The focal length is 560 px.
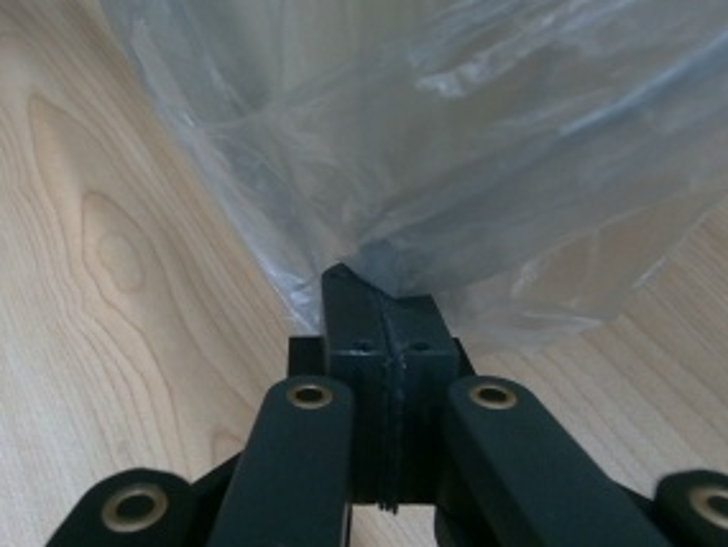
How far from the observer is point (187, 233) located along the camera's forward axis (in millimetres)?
181

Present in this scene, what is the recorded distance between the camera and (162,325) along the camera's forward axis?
0.167 meters

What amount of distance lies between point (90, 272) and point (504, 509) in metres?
0.159

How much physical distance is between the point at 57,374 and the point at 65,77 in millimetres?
122

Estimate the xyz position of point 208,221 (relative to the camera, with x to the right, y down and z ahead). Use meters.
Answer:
(-0.053, -0.018, 0.183)

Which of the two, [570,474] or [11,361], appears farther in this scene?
[11,361]

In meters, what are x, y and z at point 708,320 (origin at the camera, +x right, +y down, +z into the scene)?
(0.101, 0.014, 0.171)

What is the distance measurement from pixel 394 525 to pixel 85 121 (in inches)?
6.93

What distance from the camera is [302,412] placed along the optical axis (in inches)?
2.68

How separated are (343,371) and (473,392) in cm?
1.9

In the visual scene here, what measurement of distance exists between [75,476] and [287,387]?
0.357 feet

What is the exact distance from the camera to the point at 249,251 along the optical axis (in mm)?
178

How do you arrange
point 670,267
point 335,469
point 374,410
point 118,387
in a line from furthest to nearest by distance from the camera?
point 670,267 > point 118,387 > point 374,410 > point 335,469

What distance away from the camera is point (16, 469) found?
14.7 centimetres

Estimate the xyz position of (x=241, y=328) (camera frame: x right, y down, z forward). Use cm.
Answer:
(-3.8, 1.7, 16.7)

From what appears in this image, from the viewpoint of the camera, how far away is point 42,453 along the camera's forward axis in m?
0.149

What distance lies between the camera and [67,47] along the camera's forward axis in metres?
0.217

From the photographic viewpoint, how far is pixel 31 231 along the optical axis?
18.0cm

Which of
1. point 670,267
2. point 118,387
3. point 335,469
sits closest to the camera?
point 335,469

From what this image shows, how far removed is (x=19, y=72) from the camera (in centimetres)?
21.2

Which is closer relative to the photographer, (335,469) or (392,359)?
(335,469)

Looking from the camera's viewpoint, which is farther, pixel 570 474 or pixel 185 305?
pixel 185 305

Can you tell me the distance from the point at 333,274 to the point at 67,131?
150 millimetres
